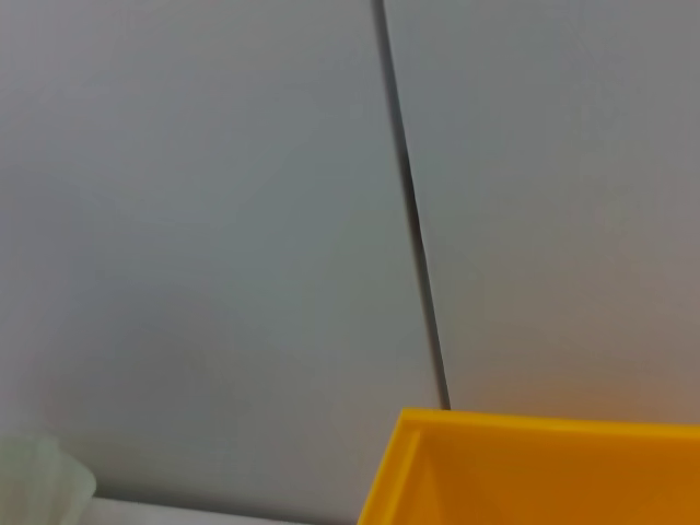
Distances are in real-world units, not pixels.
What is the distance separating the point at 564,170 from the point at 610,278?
53 millimetres

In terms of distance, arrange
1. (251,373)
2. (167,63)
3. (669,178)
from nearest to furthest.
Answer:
(669,178) < (167,63) < (251,373)

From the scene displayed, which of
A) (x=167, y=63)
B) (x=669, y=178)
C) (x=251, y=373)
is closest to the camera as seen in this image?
(x=669, y=178)

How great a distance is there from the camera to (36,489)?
44.9 cm

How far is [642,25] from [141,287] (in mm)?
289

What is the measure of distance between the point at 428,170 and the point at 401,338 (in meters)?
0.092

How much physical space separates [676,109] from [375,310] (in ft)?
0.530

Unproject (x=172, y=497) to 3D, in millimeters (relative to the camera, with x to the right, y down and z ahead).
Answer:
(-128, 161, 462)

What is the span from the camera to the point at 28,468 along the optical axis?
1.502 ft

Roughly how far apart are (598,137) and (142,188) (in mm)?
229

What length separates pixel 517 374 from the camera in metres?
0.324

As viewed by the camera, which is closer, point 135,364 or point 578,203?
point 578,203

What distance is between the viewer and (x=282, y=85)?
299mm

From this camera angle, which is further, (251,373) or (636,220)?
(251,373)

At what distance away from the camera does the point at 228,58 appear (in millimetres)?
302

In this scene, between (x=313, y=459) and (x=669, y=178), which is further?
(x=313, y=459)

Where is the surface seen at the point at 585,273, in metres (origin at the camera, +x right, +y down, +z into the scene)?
(0.100, 0.004, 0.291)

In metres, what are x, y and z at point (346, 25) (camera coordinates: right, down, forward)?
(-0.005, -0.099, 0.276)

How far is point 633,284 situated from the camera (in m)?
0.286

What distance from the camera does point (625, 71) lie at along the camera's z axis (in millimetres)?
250

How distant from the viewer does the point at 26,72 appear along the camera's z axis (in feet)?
1.136

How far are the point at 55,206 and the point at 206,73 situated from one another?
0.454 ft

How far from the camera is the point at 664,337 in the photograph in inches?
11.47
